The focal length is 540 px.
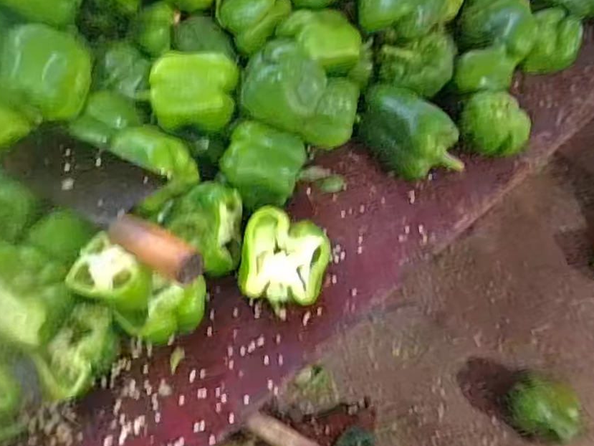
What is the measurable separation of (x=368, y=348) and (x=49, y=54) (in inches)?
24.41

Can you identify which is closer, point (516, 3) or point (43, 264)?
point (43, 264)

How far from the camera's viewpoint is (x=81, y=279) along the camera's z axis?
0.490 metres

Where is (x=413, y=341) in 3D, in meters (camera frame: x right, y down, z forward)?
(0.189, 0.192, 0.885)

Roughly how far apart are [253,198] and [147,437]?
25.4 cm

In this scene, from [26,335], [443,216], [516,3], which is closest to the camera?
[26,335]

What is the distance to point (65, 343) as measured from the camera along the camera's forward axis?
508 mm

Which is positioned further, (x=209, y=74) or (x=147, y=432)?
(x=209, y=74)

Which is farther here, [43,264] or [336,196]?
[336,196]

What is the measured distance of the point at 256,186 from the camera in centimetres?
58.1

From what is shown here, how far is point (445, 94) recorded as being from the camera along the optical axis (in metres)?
0.729

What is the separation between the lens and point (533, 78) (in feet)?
2.614

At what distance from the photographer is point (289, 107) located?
0.561m

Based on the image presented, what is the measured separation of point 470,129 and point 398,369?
0.394 meters

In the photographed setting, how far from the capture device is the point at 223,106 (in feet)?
1.882

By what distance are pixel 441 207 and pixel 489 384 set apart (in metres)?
0.327

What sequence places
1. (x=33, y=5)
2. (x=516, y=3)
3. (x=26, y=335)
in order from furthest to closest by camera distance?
(x=516, y=3), (x=33, y=5), (x=26, y=335)

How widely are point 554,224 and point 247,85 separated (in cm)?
76.9

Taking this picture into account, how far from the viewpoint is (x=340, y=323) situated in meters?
0.554

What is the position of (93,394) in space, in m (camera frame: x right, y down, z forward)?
(-0.191, 0.160, 0.502)

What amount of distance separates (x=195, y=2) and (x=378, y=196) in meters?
0.322

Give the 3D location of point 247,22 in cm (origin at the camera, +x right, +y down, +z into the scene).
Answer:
(-5.9, -24.0, 63.7)

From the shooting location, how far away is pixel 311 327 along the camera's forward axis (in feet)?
1.808
